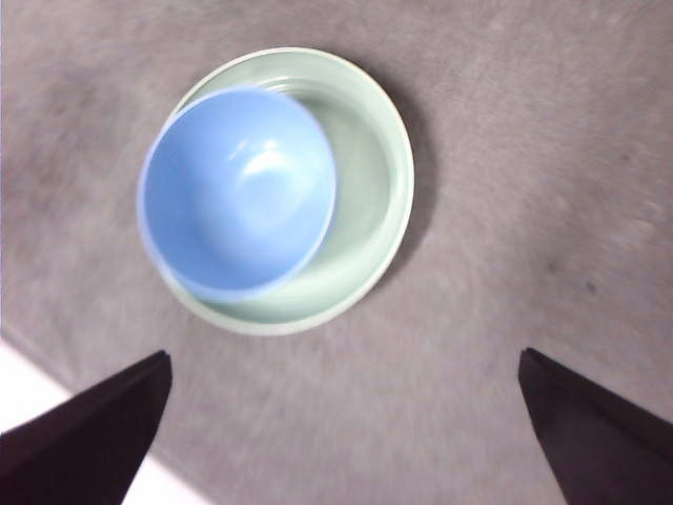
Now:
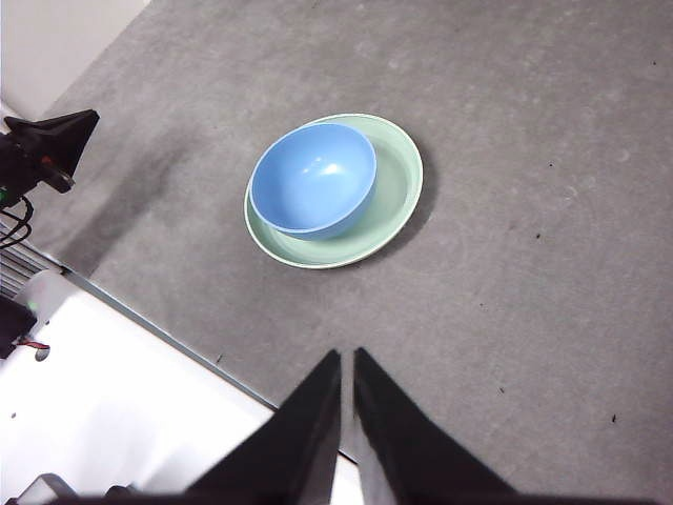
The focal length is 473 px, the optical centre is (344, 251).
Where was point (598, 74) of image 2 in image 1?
out of view
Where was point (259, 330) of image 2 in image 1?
[191, 399]
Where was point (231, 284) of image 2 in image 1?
[148, 324]
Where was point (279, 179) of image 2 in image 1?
[191, 173]
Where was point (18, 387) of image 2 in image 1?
out of view
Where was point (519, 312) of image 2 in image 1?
hidden
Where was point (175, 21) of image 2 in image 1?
out of view
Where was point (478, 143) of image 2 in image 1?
[508, 105]
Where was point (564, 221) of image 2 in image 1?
[635, 264]
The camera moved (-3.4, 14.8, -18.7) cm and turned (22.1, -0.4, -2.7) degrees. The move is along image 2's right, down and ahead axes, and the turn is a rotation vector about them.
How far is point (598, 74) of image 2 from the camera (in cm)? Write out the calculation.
In image 1: out of view, so can't triangulate
Estimated depth ≈ 50.9 cm
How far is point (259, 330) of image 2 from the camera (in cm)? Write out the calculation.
In image 1: (191, 399)
Lens distortion: small
Without the rotation = (191, 399) rotated by (-22.1, 0.4, 2.7) degrees = (146, 630)
Shift in y = 630 − 330 = 300 px
Pixels from centre = 630 − 251 = 379 px
Depth = (focal length × move down − pixels from centre × move ahead) ÷ shift = (473 × 14.8 − 379 × (-18.7)) ÷ 300 = (7000.4 − (-7087.3)) ÷ 300 = 14087.7 ÷ 300 = 47.0 cm
